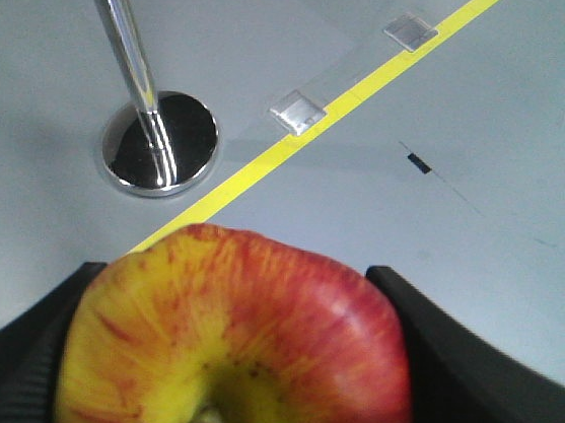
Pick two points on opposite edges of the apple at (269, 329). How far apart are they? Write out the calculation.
Actual span ≈ 6.3 cm
Opposite edges: (69, 329), (401, 329)
Span in the image = 401 - 69 = 332 px
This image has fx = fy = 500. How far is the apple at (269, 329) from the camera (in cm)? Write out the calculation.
Depth = focal length * actual span / span in the image = 500 * 6.3 / 332 = 9.5 cm
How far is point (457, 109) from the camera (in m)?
1.35
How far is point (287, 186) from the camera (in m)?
1.25
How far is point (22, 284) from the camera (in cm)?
116.3
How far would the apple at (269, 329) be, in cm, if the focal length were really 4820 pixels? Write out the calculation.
Depth = focal length * actual span / span in the image = 4820 * 6.3 / 332 = 91.5 cm
